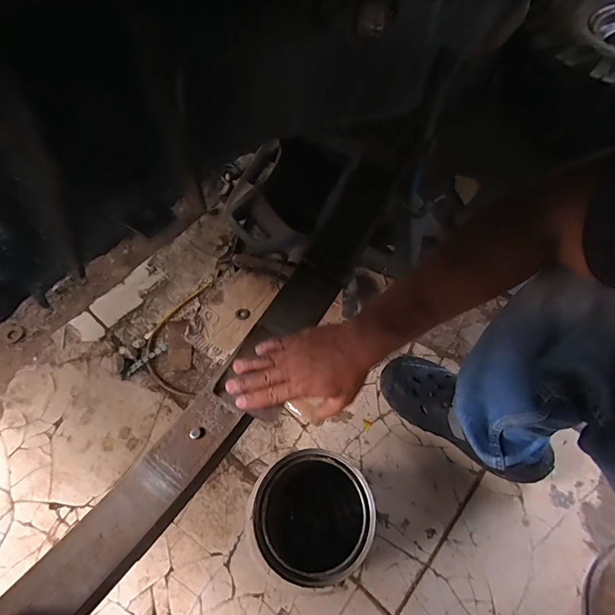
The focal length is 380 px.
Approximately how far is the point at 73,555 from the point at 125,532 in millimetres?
45

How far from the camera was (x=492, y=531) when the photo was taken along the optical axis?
1.889 ft

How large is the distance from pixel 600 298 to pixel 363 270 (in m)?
0.598

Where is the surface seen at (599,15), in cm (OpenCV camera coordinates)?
(79.1, -78.9, 103.1)

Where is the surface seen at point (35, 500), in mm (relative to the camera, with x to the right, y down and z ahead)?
(-467, 332, 654)

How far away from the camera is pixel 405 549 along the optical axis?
0.574 m

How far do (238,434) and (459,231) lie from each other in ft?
2.311

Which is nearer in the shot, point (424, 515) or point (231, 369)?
point (231, 369)

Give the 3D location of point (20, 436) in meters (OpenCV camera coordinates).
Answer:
(-0.535, 0.240, 0.710)

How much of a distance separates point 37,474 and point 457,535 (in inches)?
28.17

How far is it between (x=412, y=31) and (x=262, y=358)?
15.28 inches

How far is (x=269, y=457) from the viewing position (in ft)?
2.180

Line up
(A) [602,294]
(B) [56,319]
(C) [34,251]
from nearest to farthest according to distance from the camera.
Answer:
(C) [34,251], (A) [602,294], (B) [56,319]

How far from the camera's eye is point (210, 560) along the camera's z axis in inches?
23.42

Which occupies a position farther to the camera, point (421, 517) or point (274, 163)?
point (274, 163)

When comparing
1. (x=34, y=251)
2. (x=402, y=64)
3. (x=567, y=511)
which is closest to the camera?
(x=34, y=251)

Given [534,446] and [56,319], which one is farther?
[56,319]

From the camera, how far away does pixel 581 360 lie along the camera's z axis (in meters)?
0.301

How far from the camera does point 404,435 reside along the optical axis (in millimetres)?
665

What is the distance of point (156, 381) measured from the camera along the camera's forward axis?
0.745 metres

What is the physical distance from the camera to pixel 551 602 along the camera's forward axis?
1.710 ft

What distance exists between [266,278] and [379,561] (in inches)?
22.20

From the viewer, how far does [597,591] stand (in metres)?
0.504
